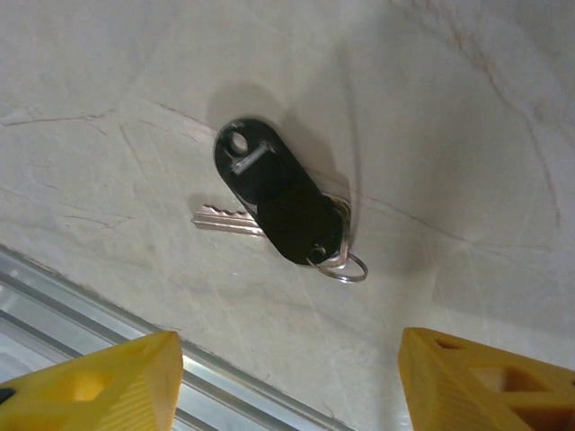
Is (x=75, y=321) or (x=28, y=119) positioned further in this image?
(x=75, y=321)

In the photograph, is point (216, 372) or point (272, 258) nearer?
point (272, 258)

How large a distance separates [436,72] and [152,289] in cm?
12.4

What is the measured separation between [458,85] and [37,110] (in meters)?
0.134

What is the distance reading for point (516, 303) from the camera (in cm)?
9.7

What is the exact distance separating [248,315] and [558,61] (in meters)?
0.114

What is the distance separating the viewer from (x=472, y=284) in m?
0.099

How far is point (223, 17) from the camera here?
9.1 cm

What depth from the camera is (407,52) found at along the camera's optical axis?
0.265ft

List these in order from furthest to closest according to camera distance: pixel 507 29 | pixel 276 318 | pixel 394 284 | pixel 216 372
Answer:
1. pixel 216 372
2. pixel 276 318
3. pixel 394 284
4. pixel 507 29

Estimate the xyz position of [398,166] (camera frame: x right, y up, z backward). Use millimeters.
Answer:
(30, 13, -92)

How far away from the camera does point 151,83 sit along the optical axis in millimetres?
105

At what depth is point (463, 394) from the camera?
2.42 inches

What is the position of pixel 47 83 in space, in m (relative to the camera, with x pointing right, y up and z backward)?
(-0.079, 0.045, -0.117)

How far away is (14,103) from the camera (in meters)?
0.125

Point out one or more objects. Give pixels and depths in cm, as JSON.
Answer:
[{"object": "key", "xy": [274, 202], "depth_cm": 10.4}]

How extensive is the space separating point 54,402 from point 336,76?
0.296 ft

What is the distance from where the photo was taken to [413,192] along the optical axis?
93 mm
